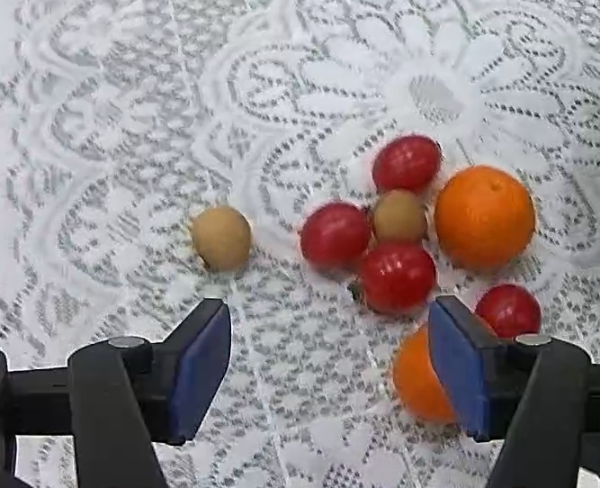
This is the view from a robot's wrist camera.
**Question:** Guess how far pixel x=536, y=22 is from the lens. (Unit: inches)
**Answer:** Depth: 16.0 in.

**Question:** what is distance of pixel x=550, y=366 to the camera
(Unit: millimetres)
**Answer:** Its depth is about 96 mm.

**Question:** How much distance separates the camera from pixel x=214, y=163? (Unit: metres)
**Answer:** Roughly 0.329 m from the viewpoint.

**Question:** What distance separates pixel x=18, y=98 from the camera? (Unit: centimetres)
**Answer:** About 34.6 cm.

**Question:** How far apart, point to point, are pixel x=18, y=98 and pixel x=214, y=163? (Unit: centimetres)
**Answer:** That's roughly 12.3 cm.

